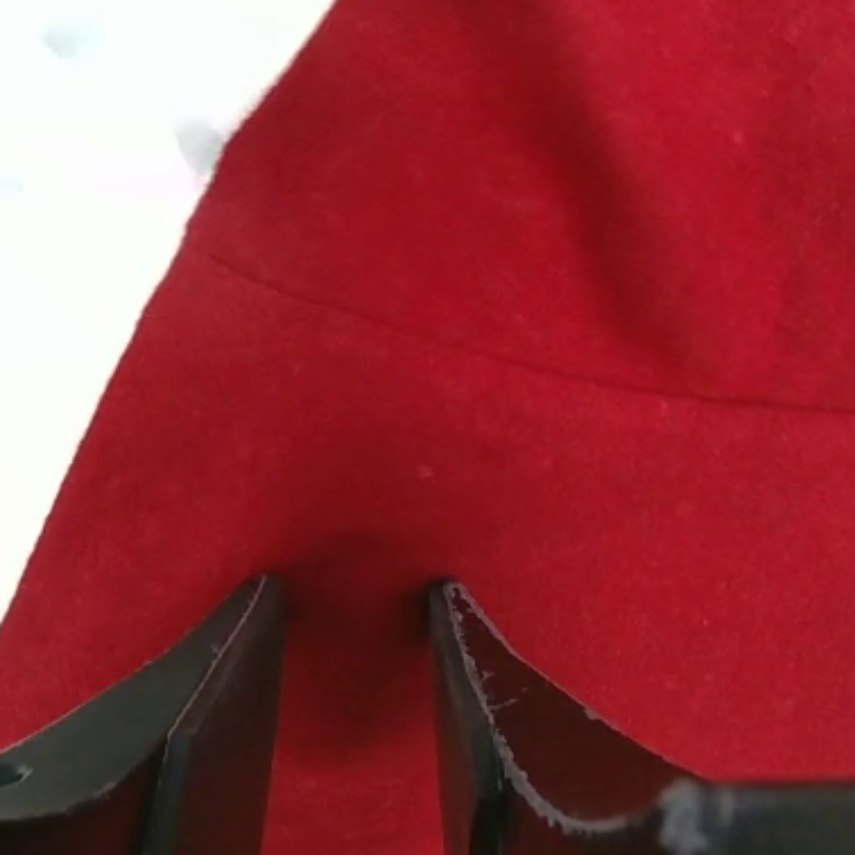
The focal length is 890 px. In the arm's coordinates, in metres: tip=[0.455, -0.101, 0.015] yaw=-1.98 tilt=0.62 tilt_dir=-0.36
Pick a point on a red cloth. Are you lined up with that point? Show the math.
Red cloth: pixel (681, 243)
Going straight down, the gripper lands at: (352, 598)
Offset right in the image ≈ 0.049 m
Offset up in the image ≈ 0.058 m
Image right, in the arm's axes = (cos(yaw), sin(yaw)) = (cos(-1.98), sin(-1.98)) = (-0.398, -0.917)
Image up, in the arm's axes = (-sin(yaw), cos(yaw)) = (0.917, -0.398)
Move = offset right × image right + offset up × image up = 0.049 × (-0.398, -0.917) + 0.058 × (0.917, -0.398) = (0.034, -0.068) m
Goal = tip + move = (0.455, -0.101) + (0.034, -0.068) = (0.489, -0.169) m
Distance to move = √(0.034² + (-0.068)²) = 0.076 m
Lined up (within 0.02 m)? 0.076 ≥ 0.02, so no
